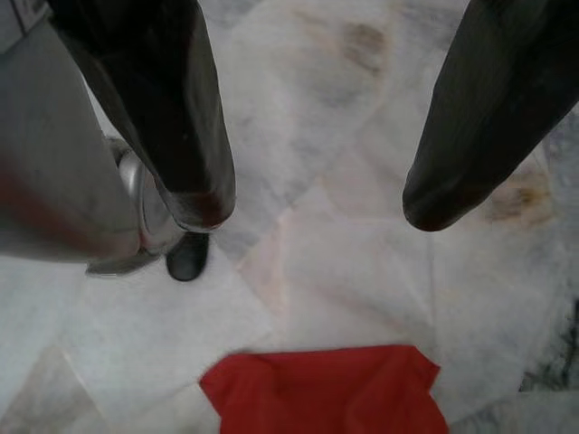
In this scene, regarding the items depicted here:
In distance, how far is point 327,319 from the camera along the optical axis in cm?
60.6

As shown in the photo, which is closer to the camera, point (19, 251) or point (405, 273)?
point (19, 251)

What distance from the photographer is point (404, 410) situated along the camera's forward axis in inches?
19.63

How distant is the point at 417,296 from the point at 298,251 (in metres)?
0.223

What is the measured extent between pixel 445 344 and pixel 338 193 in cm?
32.1

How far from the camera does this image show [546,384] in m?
0.620

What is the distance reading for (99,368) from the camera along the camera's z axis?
568 mm

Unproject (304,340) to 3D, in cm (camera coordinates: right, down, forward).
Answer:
(2.1, 20.0, 59.7)

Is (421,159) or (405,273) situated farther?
(405,273)

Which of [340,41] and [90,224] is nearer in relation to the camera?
[90,224]

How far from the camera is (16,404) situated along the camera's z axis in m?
0.552

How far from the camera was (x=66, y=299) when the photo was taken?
579 millimetres

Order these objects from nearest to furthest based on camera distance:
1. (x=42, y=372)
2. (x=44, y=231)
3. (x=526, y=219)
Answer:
(x=44, y=231) < (x=42, y=372) < (x=526, y=219)

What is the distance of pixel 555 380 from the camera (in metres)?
0.622

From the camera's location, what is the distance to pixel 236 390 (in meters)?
0.513

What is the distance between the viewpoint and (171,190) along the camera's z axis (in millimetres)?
71

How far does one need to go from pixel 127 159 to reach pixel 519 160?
0.776 feet

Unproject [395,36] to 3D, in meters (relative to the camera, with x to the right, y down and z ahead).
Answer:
(0.206, -0.366, 0.701)

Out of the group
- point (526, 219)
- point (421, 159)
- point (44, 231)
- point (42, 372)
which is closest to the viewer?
point (421, 159)

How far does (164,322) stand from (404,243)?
435mm

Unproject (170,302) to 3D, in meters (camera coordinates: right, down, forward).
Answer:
(-0.201, 0.135, 0.591)

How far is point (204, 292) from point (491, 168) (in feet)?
1.888

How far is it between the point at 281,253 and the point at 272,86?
0.310 m
